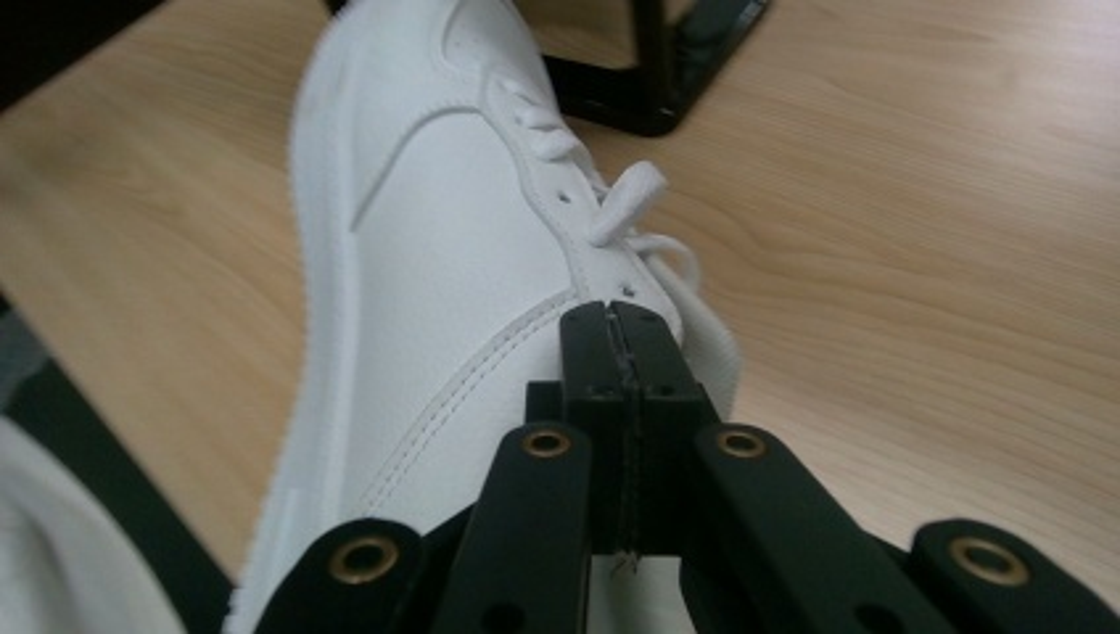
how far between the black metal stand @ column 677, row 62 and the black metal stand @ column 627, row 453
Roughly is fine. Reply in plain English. Around 10 inches, point to point.
